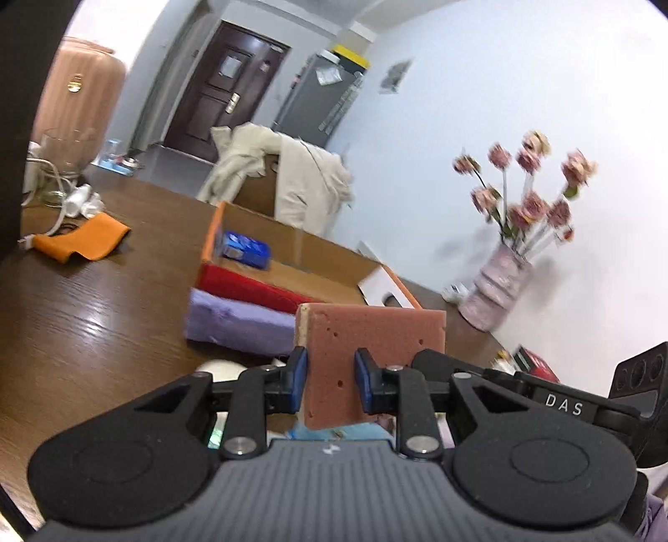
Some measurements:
Assess if the blue packet at [244, 248] is at a larger distance from the camera than the open cardboard box at [334, 267]. Return a boolean.
false
Is pixel [331, 91] in excess of 70 inches from the lens? Return a boolean.
true
How far are the purple towel at [234, 321] and pixel [417, 326] from each other in inches?
Roughly 6.3 inches.
What is the depth value of the brown table at [105, 300] in inches?
Around 9.9 inches.
How much is the distance from the open cardboard box at [334, 267] to the brown table at [105, 300] in inches?
roughly 16.0 inches
what's the real distance the blue packet at [244, 248] to the pink-brown sponge at [376, 334]
(in inches)
About 14.1 inches apart.
Estimate the distance between the camera and pixel [195, 36]. (in inches)
I'd estimate 107.2 inches.
Kindly provide the distance between pixel [195, 36] and the orange cloth at [84, 240]. (in inches)
Estimated: 161.6 inches.
